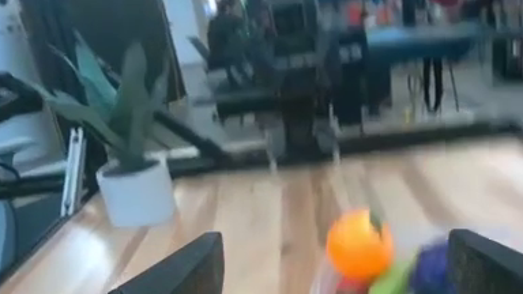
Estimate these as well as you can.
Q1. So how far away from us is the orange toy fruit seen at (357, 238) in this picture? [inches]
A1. Around 13.6 inches.

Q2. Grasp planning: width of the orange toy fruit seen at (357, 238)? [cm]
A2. Around 5.2 centimetres.

